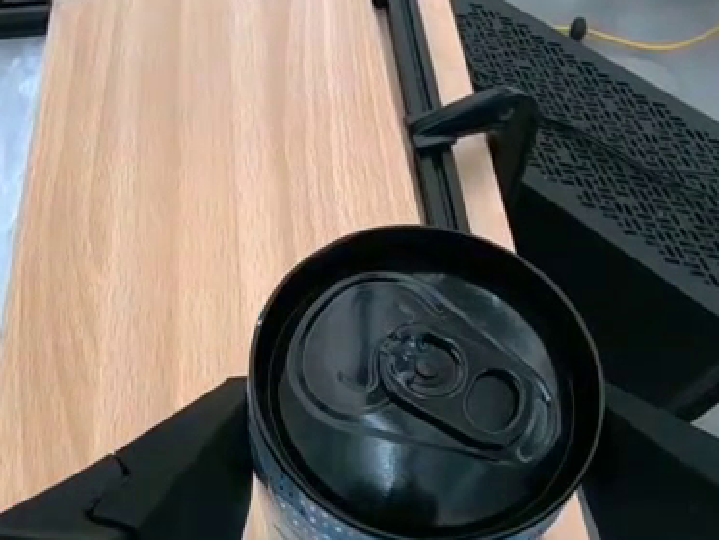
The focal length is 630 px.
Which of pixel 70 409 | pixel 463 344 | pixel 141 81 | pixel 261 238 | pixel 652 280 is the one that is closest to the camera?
pixel 463 344

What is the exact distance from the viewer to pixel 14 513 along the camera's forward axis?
6.1cm

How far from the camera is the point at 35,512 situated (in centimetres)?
6.0

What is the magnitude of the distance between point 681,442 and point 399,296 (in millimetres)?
44

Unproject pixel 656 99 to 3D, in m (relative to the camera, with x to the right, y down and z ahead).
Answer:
(0.363, -0.208, 0.773)

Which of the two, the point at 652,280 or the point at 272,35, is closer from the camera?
the point at 272,35

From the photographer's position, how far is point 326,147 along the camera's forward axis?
1.076ft

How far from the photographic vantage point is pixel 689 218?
68.0cm

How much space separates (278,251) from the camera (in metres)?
0.295

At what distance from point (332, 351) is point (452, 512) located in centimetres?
2.8

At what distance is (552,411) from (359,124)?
0.267 metres

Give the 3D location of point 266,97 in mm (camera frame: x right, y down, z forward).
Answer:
(-51, -95, 349)

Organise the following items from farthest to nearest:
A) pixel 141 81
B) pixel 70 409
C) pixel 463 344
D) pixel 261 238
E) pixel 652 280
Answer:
1. pixel 652 280
2. pixel 141 81
3. pixel 261 238
4. pixel 70 409
5. pixel 463 344

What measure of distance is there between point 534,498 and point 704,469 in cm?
2.1

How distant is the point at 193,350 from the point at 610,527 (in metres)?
0.211

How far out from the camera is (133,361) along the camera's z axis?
0.267 m

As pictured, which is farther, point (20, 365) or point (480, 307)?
point (20, 365)

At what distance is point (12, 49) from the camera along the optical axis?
17.62 inches

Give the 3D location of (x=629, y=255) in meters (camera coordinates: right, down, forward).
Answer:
(0.284, -0.015, 0.658)

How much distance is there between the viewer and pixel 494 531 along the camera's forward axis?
0.079m

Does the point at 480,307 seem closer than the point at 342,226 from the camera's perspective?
Yes

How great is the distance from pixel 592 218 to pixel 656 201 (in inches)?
3.07

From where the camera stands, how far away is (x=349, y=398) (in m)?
0.088
